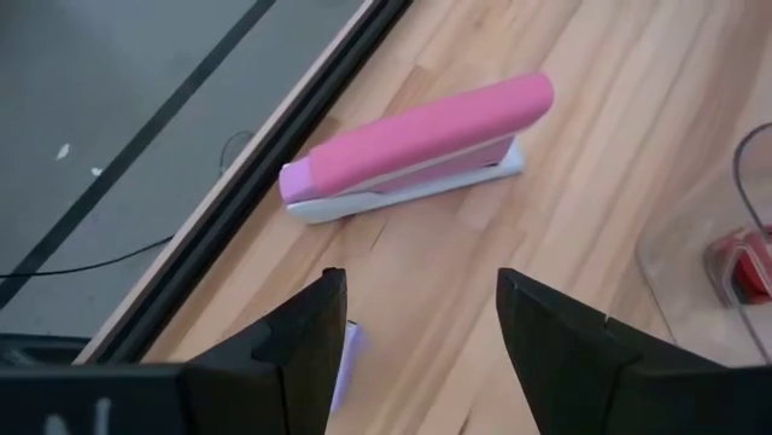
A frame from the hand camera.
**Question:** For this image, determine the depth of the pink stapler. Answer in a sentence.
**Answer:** It's roughly 22.5 cm from the lens.

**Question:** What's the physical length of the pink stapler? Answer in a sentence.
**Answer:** It's 16.1 cm long.

